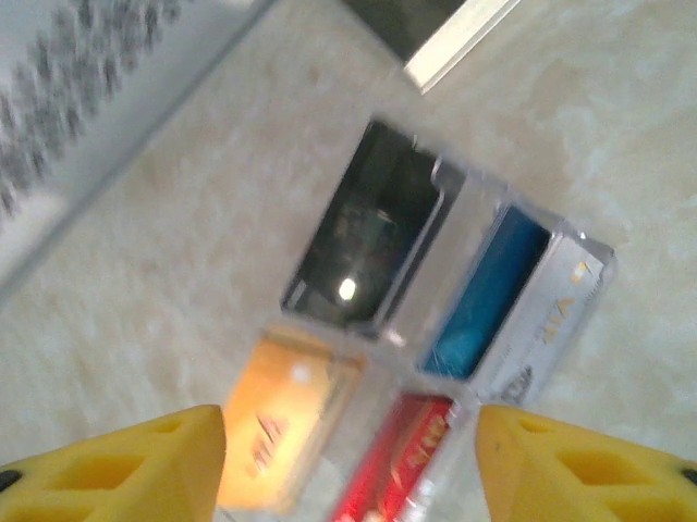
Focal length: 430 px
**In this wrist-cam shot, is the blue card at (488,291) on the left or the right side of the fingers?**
Right

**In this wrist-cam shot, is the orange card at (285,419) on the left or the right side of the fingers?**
Left

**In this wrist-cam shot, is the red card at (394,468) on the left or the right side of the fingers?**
Right

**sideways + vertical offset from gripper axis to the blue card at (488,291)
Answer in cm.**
Right 6.4 centimeters; down 2.4 centimeters

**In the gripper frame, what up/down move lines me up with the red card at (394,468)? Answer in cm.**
Down 11.0 centimeters

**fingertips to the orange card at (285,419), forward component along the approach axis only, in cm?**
8.2 centimeters

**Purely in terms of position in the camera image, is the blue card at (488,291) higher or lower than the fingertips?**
Higher

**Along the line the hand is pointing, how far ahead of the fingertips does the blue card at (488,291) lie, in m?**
0.104 meters

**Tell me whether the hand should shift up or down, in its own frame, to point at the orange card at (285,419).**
Down

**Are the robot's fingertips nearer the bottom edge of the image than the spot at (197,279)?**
Yes

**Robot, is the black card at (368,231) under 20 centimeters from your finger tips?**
Yes

